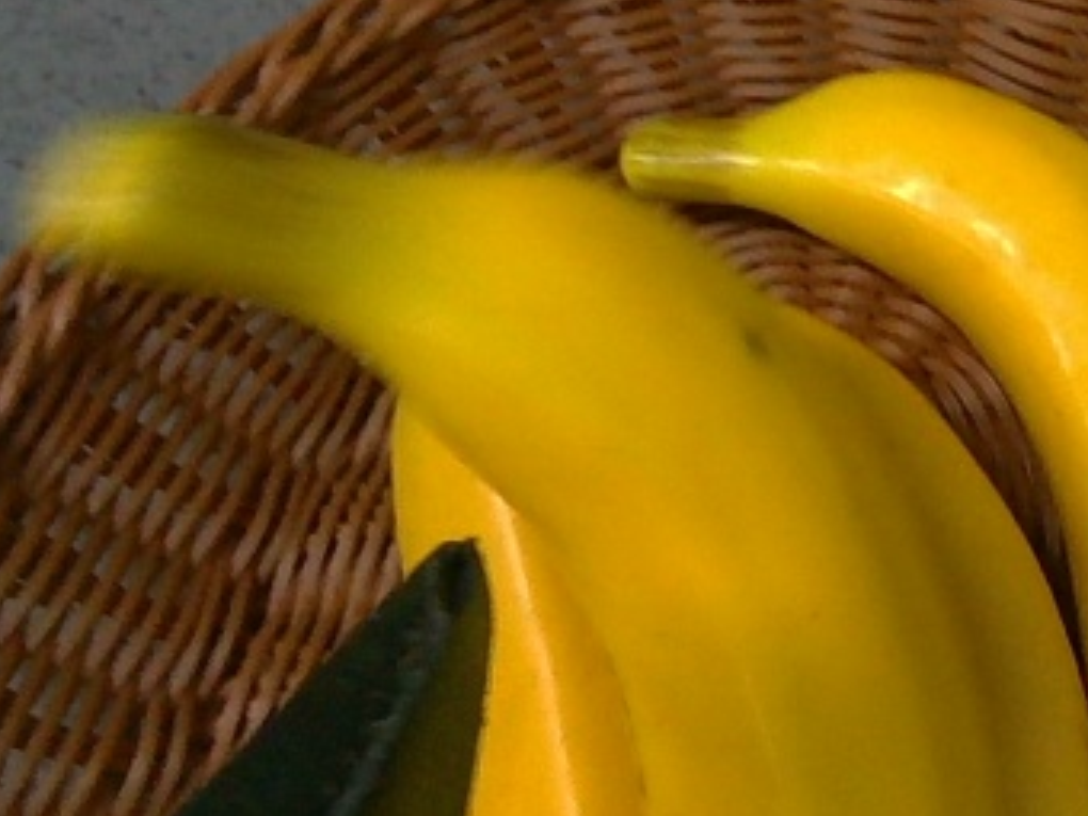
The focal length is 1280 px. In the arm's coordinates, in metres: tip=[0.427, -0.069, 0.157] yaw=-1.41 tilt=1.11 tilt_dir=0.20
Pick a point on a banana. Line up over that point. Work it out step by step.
Banana: at (974, 200)
Spot straight below the gripper: (799, 699)
Offset right in the image ≈ 0.033 m
Offset up in the image ≈ 0.095 m
Image right, in the arm's axes = (cos(yaw), sin(yaw)) = (cos(-1.41), sin(-1.41)) = (0.160, -0.987)
Image up, in the arm's axes = (-sin(yaw), cos(yaw)) = (0.987, 0.160)
Move = offset right * image right + offset up * image up = 0.033 * (0.160, -0.987) + 0.095 * (0.987, 0.160) = (0.099, -0.017) m
New position = tip + move = (0.427, -0.069) + (0.099, -0.017) = (0.526, -0.086) m
Distance to move = sqrt(0.099^2 + (-0.017)^2) = 0.100 m
Already lined up (within 0.02 m)? 0.100 >= 0.02, so no
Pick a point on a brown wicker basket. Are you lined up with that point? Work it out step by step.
Brown wicker basket: at (113, 529)
Spot straight below the gripper: (799, 699)
Offset right in the image ≈ -0.114 m
Offset up in the image ≈ 0.045 m
Image right, in the arm's axes = (cos(yaw), sin(yaw)) = (cos(-1.41), sin(-1.41)) = (0.160, -0.987)
Image up, in the arm's axes = (-sin(yaw), cos(yaw)) = (0.987, 0.160)
Move = offset right * image right + offset up * image up = -0.114 * (0.160, -0.987) + 0.045 * (0.987, 0.160) = (0.026, 0.120) m
New position = tip + move = (0.427, -0.069) + (0.026, 0.120) = (0.453, 0.051) m
Distance to move = sqrt(0.026^2 + 0.120^2) = 0.123 m
Lined up (within 0.02 m)? 0.123 >= 0.02, so no
